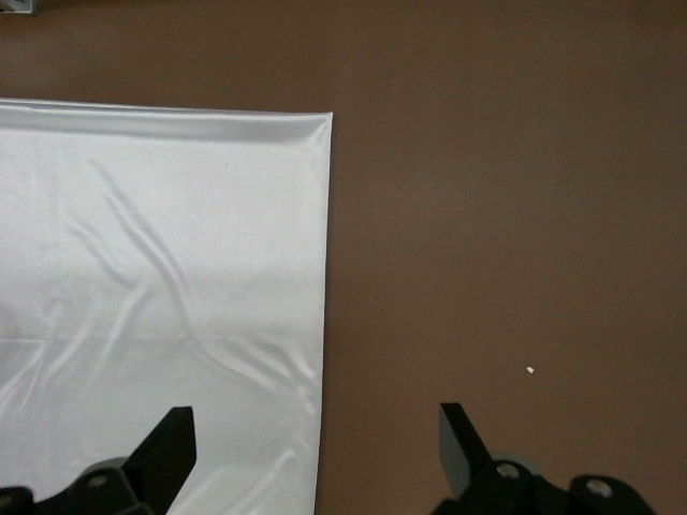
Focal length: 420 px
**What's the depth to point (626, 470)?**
24.0 inches or so.

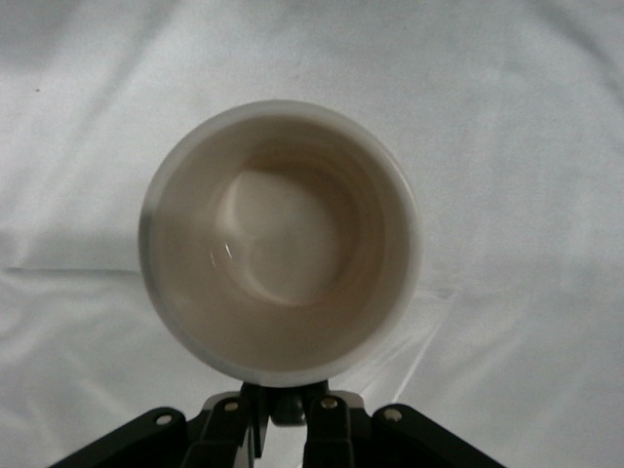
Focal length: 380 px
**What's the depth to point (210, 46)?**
9.8 inches or so.

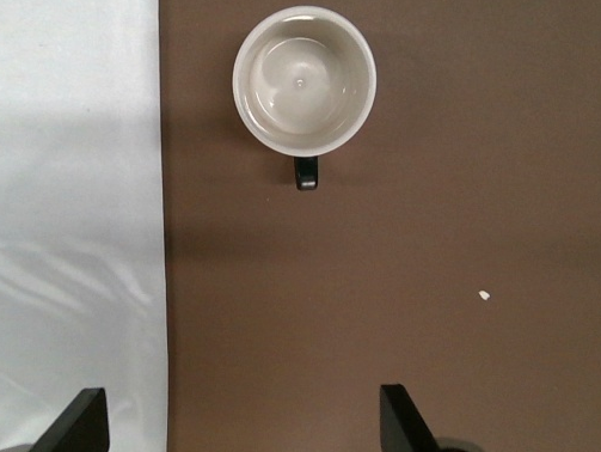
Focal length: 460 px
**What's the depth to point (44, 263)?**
16.7 inches or so.

